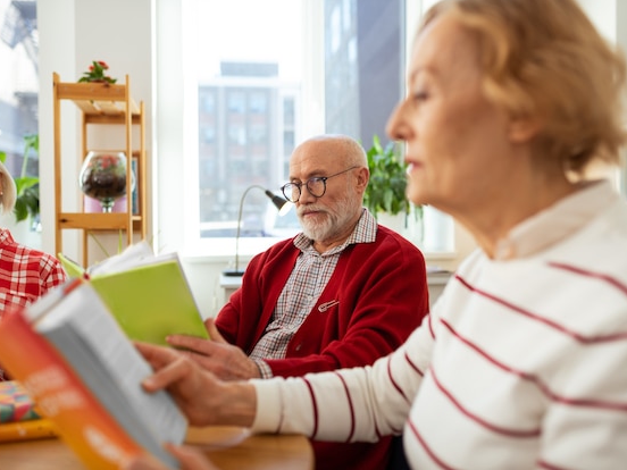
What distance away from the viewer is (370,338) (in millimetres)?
1491

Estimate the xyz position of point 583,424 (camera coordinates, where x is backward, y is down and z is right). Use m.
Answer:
(-0.64, 0.20, 0.29)

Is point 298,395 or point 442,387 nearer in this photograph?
point 442,387

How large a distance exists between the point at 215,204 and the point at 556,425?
359 centimetres

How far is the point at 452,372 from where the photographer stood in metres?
0.85

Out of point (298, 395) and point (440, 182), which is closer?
point (440, 182)

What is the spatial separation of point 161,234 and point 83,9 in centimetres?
135

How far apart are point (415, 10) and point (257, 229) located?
1.89 meters

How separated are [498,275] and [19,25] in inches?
149

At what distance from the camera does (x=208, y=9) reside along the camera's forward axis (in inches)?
158

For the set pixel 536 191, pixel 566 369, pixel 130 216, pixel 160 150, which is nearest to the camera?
pixel 566 369

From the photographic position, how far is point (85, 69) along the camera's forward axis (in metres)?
3.25

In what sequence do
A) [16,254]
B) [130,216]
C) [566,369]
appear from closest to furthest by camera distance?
[566,369]
[16,254]
[130,216]

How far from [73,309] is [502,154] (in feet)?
1.86

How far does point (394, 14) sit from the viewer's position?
14.1ft

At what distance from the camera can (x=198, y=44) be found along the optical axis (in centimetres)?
400

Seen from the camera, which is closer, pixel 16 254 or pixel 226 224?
pixel 16 254

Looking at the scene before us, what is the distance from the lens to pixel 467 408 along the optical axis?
789mm

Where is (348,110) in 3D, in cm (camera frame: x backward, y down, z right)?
(-422, -87, 24)

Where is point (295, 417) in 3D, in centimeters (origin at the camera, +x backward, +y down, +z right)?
(-101, 30, -3)

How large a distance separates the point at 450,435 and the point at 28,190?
334 centimetres

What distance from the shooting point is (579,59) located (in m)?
0.77

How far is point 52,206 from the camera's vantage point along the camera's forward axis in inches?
131
